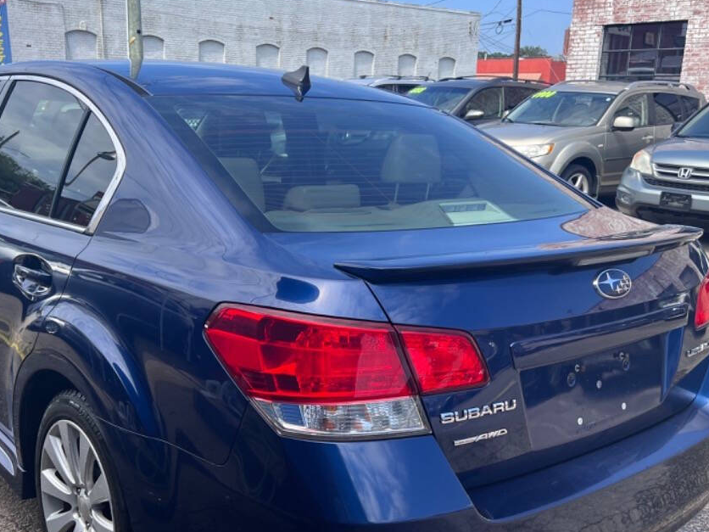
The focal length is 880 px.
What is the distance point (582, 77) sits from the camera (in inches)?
937

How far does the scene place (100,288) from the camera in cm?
232

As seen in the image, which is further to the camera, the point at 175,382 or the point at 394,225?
the point at 394,225

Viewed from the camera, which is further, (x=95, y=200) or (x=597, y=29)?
(x=597, y=29)

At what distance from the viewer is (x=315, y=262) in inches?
79.8

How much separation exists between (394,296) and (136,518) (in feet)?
2.88

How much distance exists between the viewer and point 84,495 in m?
2.46

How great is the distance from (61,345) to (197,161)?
63cm

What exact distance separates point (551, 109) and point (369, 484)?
1094cm

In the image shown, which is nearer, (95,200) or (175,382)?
(175,382)

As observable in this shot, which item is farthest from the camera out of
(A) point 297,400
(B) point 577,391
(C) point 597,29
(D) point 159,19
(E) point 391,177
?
(D) point 159,19

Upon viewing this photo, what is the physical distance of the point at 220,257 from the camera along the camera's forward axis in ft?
6.95

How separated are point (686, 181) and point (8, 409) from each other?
25.5 feet

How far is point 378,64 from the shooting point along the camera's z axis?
1489 inches

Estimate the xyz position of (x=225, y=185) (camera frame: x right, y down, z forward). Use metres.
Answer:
(-0.34, -0.21, 2.33)

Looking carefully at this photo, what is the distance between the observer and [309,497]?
1799mm

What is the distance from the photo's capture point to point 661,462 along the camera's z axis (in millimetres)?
2347

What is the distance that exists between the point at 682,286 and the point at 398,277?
100 centimetres

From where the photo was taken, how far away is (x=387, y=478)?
6.01 ft

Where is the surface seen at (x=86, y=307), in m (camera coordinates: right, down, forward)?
(-0.73, 0.11, 2.35)

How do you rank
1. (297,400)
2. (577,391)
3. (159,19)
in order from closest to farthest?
(297,400)
(577,391)
(159,19)

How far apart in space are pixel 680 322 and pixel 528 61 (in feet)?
179

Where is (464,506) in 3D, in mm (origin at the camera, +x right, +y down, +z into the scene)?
(238, 522, 1903)
